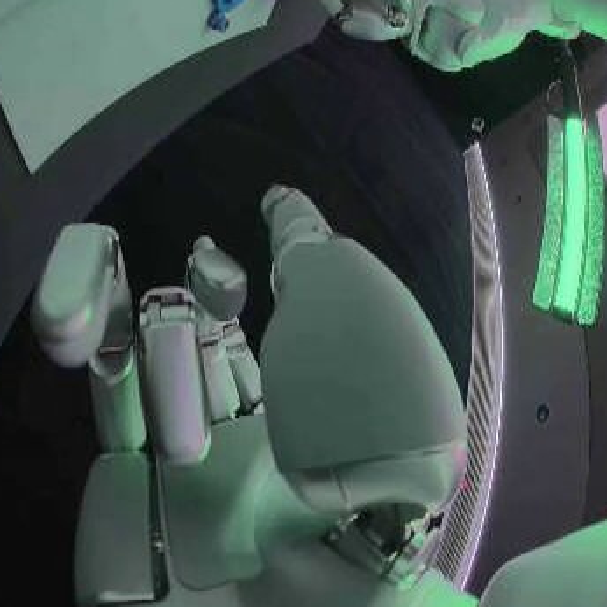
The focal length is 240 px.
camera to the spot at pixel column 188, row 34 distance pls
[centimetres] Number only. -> 17.0
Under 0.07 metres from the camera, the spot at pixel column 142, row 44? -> no
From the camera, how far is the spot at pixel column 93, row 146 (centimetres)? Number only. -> 15.8
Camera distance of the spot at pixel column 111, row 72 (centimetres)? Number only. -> 11.9
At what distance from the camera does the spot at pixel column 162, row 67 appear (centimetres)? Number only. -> 17.4
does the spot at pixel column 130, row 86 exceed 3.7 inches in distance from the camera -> yes
